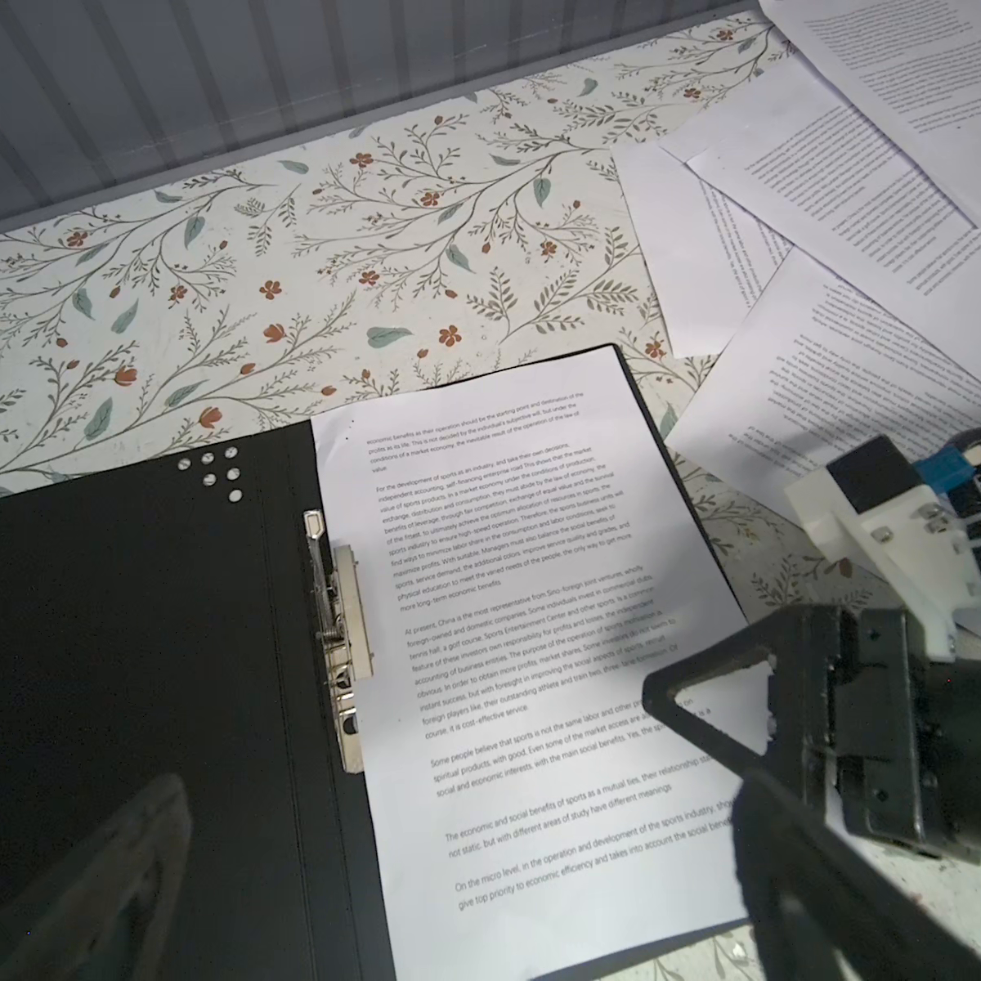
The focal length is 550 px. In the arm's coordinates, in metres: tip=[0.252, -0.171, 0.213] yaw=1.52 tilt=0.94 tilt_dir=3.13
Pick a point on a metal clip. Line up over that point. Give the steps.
Metal clip: at (339, 611)
Where the gripper would land: (471, 800)
Offset right in the picture ~ -0.073 m
Offset up in the picture ~ 0.088 m
Picture right, in the arm's axes = (cos(yaw), sin(yaw)) = (cos(1.52), sin(1.52)) = (0.051, 0.999)
Picture up, in the arm's axes = (-sin(yaw), cos(yaw)) = (-0.999, 0.051)
Move = offset right * picture right + offset up * picture up = -0.073 * (0.051, 0.999) + 0.088 * (-0.999, 0.051) = (-0.092, -0.068) m
New position = tip + move = (0.252, -0.171) + (-0.092, -0.068) = (0.160, -0.239) m
Distance to move = sqrt((-0.092)**2 + (-0.068)**2) = 0.114 m
Lined up before moving (within 0.02 m)? 0.114 >= 0.02, so no
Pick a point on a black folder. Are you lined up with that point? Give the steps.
Black folder: at (78, 590)
Where the gripper would land: (471, 800)
Offset right in the picture ~ -0.229 m
Offset up in the picture ~ 0.102 m
Picture right, in the arm's axes = (cos(yaw), sin(yaw)) = (cos(1.52), sin(1.52)) = (0.051, 0.999)
Picture up, in the arm's axes = (-sin(yaw), cos(yaw)) = (-0.999, 0.051)
Move = offset right * picture right + offset up * picture up = -0.229 * (0.051, 0.999) + 0.102 * (-0.999, 0.051) = (-0.114, -0.224) m
New position = tip + move = (0.252, -0.171) + (-0.114, -0.224) = (0.138, -0.395) m
Distance to move = sqrt((-0.114)**2 + (-0.224)**2) = 0.251 m
Lined up (within 0.02 m)? 0.251 >= 0.02, so no
